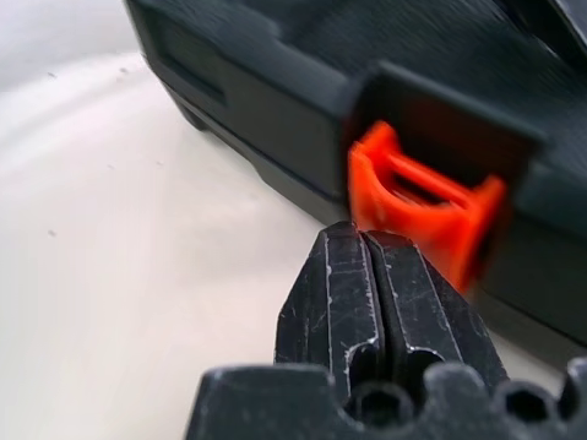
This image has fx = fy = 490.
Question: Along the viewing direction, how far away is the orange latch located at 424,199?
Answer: About 9.8 centimeters.

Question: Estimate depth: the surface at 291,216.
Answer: About 15.8 centimeters.

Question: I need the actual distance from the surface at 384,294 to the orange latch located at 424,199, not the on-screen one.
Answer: About 3.2 centimeters.

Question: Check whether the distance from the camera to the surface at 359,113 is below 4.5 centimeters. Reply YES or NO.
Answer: NO.

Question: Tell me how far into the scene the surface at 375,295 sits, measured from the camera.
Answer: About 7.2 centimeters.

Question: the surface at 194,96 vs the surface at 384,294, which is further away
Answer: The surface at 194,96.

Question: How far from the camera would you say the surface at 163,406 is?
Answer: About 13.2 centimeters.

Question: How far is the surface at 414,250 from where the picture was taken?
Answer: About 8.8 centimeters.

